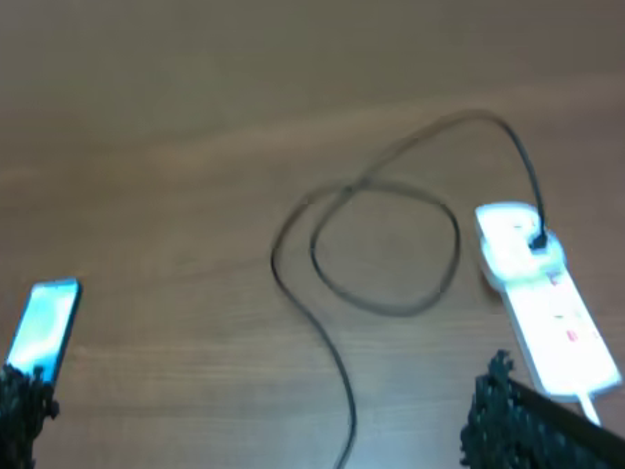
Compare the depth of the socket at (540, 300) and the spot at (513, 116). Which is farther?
the spot at (513, 116)
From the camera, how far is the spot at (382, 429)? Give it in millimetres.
That's 430 millimetres.
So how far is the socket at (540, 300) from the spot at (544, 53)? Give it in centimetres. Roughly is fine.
That's roughly 40 centimetres.
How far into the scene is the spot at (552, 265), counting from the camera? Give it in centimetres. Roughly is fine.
It's roughly 45 centimetres from the lens.
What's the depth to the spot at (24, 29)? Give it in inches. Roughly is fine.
The depth is 23 inches.
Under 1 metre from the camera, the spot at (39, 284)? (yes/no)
yes
